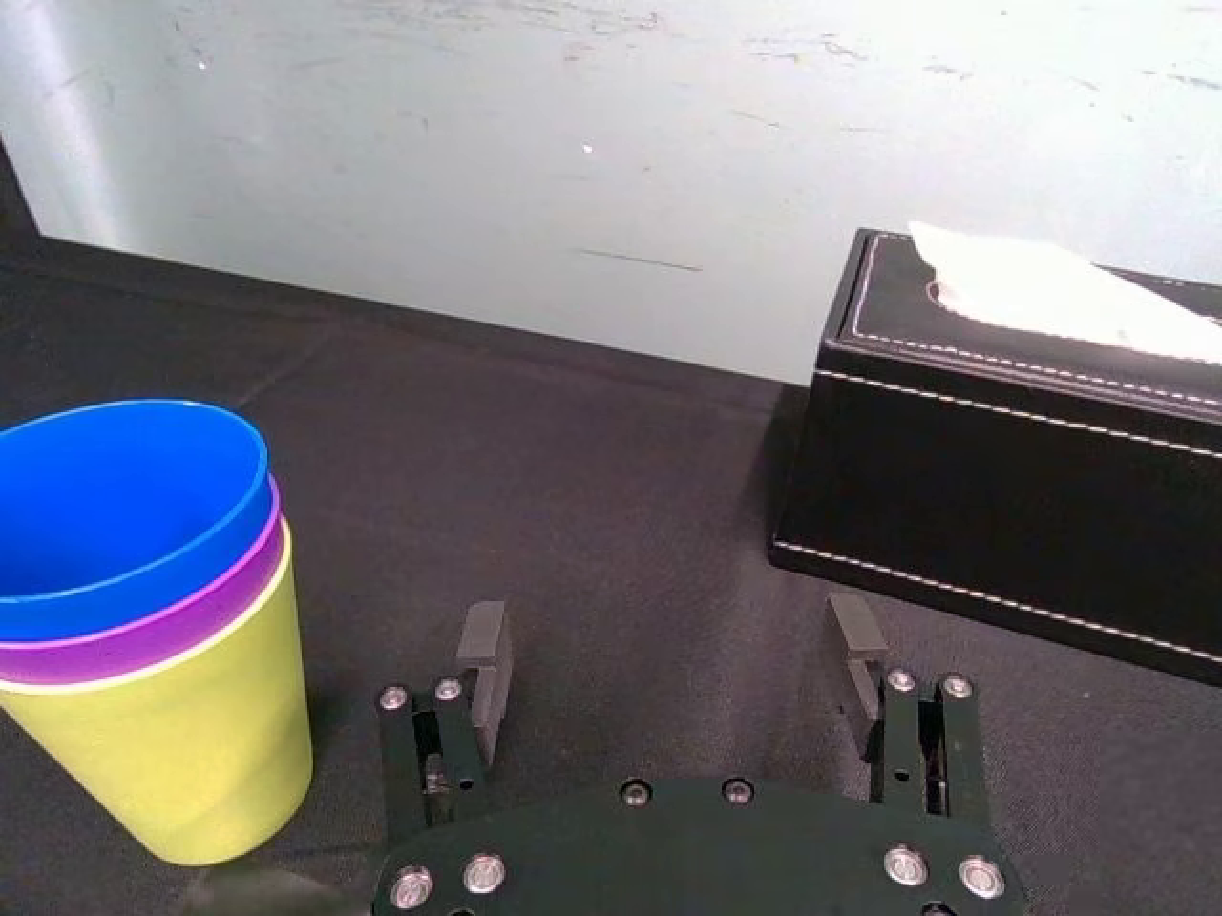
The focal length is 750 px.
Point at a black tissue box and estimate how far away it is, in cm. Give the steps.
Position in the image: (1007, 478)
Edges: (991, 620), (1067, 341)
Span in pixels = √((1067 - 991)² + (620 - 341)²) = 289 px
Physical span ≈ 9.9 cm
Depth = focal length · physical span / span in pixels = 750 · 9.9 / 289 = 25.7 cm
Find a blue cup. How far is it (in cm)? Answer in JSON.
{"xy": [134, 500], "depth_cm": 17.8}
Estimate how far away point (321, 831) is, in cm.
19.6
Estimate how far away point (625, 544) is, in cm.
29.5
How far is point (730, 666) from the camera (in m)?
0.248
